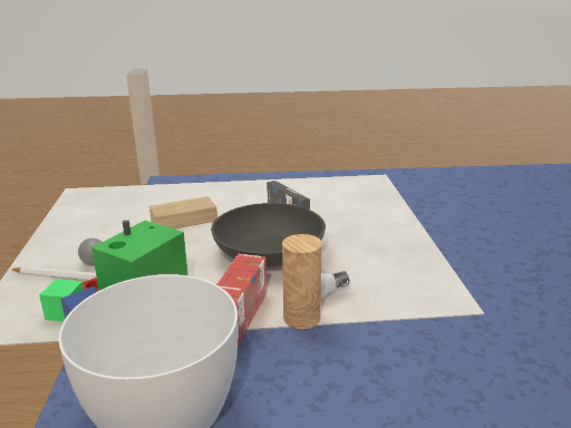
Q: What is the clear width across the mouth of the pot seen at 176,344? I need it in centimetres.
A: 12.3
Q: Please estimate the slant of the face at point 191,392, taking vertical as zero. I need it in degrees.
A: 5
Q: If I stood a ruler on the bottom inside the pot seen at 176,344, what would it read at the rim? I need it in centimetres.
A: 7.8
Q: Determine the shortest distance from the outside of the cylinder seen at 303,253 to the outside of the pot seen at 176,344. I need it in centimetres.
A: 7.8
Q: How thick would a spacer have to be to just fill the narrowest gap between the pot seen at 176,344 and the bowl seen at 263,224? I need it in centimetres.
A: 12.6
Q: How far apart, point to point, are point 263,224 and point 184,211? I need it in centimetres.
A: 10.5
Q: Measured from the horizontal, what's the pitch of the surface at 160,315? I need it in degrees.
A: 81
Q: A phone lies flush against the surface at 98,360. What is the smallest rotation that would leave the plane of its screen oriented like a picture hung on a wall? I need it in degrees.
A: 14
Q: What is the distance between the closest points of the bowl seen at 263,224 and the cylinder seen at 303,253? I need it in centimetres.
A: 5.0
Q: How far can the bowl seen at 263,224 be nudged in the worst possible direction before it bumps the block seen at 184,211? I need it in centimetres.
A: 5.0
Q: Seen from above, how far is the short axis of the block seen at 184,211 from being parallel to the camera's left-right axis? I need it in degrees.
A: 67
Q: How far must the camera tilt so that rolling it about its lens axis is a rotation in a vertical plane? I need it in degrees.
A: 25
